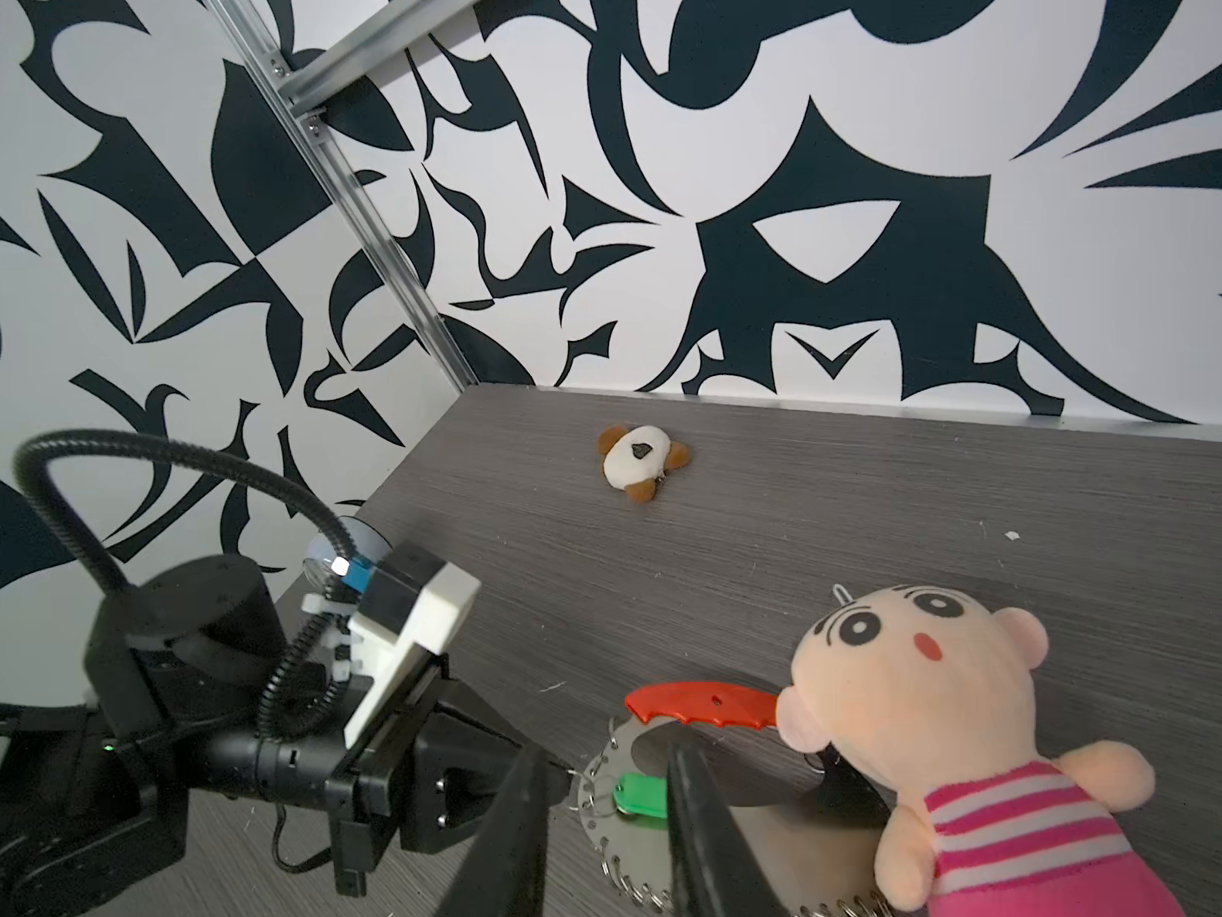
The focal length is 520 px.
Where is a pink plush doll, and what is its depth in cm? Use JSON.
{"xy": [1001, 842], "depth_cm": 21.8}
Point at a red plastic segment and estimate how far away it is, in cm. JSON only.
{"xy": [723, 703], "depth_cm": 33.9}
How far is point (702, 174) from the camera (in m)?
0.469
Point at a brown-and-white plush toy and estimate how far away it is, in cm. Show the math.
Location: (640, 455)
Edges: (609, 483), (662, 432)
Span in the image = sqrt((662 - 609)**2 + (483 - 432)**2) = 74 px
Physical span ~ 7.3 cm
Distance = focal length * physical span / span in the image = 520 * 7.3 / 74 = 51.3 cm
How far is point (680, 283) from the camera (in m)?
0.558
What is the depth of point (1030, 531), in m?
0.368
